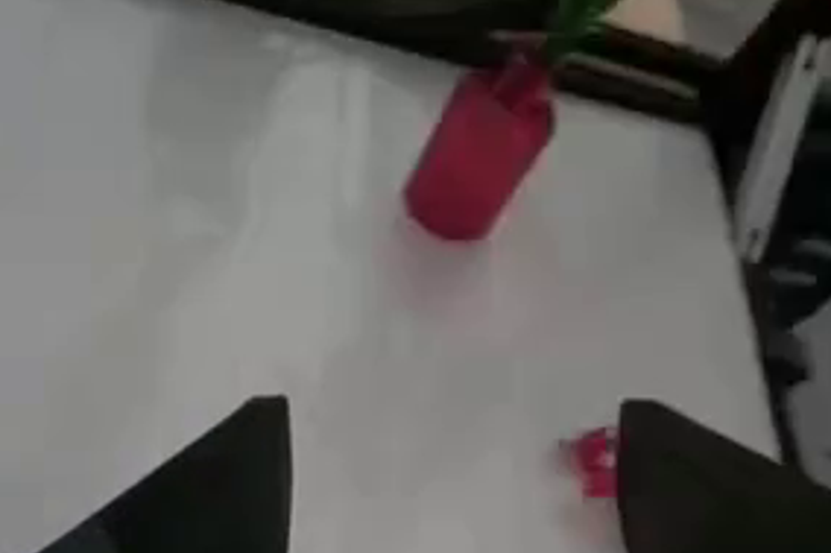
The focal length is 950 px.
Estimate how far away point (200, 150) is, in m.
0.550
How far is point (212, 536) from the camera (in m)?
0.072
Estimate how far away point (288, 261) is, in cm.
52.6
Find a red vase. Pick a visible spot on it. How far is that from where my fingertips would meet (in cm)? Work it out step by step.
Where the fingertips would meet: pixel (466, 449), depth ~ 11.0 cm
Red vase: pixel (493, 133), depth ~ 50.7 cm
Forward = object depth - fingertip depth = 50.7 - 11.0 = 39.7 cm
Right of the fingertips ~ 5.1 cm
Down from the fingertips ~ -10.0 cm
Total distance = sqrt(forward**2 + right**2 + down**2) = sqrt(39.7**2 + 5.1**2 + (-10.0)**2) = 41.3 cm
